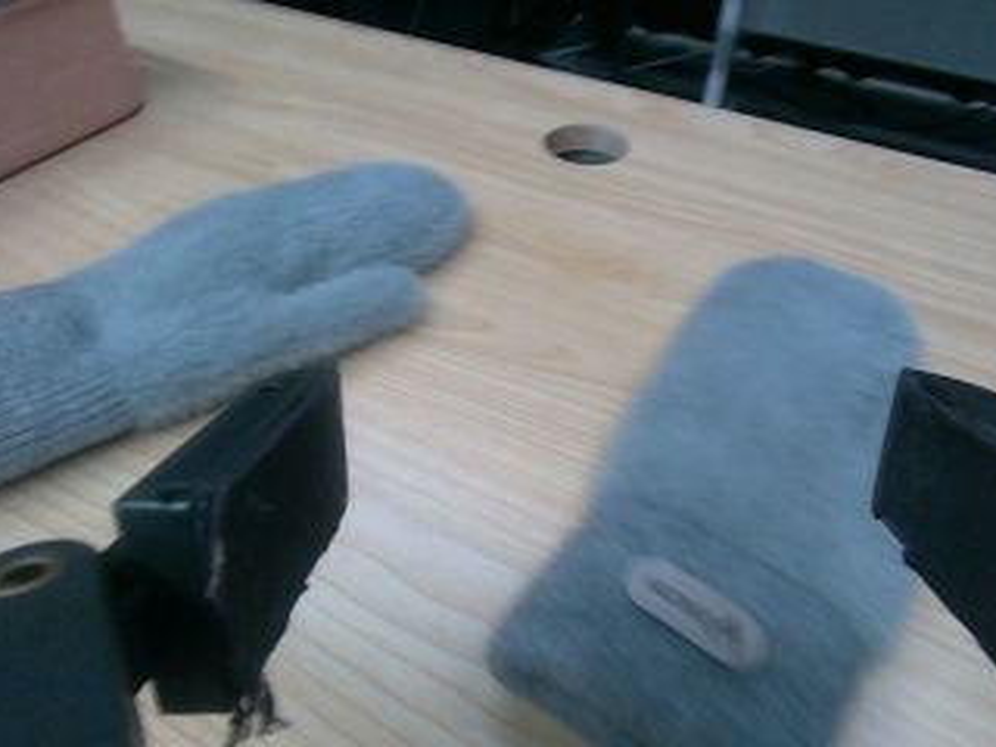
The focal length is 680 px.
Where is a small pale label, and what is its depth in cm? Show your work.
Pixel: (667, 589)
Endpoints: (630, 568), (764, 657)
Apparent size = √((764 − 630)² + (657 − 568)²) = 161 px
Actual size ≈ 3.8 cm
Distance = focal length × actual size / apparent size = 680 × 3.8 / 161 = 16.0 cm
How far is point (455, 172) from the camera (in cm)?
36.6
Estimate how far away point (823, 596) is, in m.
0.177
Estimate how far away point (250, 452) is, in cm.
7.2
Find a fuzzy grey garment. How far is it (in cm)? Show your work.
Pixel: (736, 487)
Endpoints: (618, 442), (901, 613)
Apparent size = √((901 − 618)² + (613 − 442)²) = 331 px
Actual size ≈ 9.2 cm
Distance = focal length × actual size / apparent size = 680 × 9.2 / 331 = 18.9 cm
